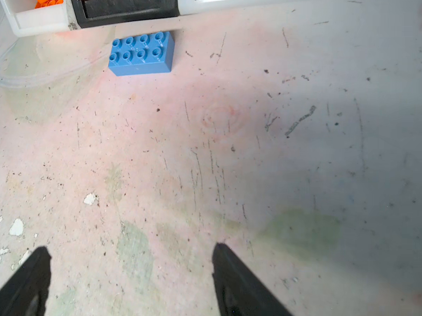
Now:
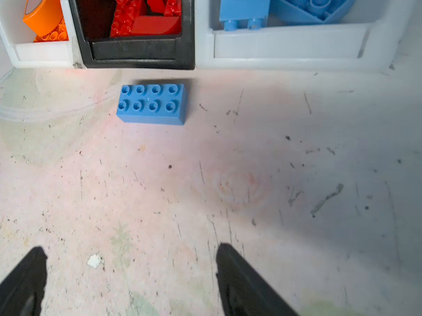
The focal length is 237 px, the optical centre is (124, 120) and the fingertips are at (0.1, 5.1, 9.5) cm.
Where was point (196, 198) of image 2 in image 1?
[181, 135]
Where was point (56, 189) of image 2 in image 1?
[56, 142]
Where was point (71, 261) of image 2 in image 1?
[69, 202]
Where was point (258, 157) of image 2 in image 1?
[239, 91]
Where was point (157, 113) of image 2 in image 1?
[145, 60]
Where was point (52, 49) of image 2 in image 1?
[49, 12]
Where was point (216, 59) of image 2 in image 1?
[197, 1]
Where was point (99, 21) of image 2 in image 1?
out of view
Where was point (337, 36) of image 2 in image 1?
out of view
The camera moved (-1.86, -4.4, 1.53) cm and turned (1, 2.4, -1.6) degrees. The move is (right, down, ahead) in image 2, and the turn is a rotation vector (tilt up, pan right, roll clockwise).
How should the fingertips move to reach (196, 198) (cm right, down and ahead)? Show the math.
Same point in image 1: (181, 135)
Lens distortion: small, but non-square pixels can throw off triangulation
Depth by eye ≈ 19.8 cm
Right of the camera ≈ 6.0 cm
Down from the camera ≈ 6.1 cm
Offset = (right, down, depth) - fingertips = (6.0, 6.1, 19.8) - (0.1, 5.1, 9.5) = (5.9, 1.0, 10.3) cm
Between the fingers? no
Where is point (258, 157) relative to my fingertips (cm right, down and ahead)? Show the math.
Same point in image 1: (239, 91)
Lens distortion: small, but non-square pixels can throw off triangulation
Depth by eye ≈ 19.0 cm
Right of the camera ≈ 10.8 cm
Down from the camera ≈ 2.8 cm
Offset = (right, down, depth) - fingertips = (10.8, 2.8, 19.0) - (0.1, 5.1, 9.5) = (10.7, -2.3, 9.5) cm
Between the fingers? no
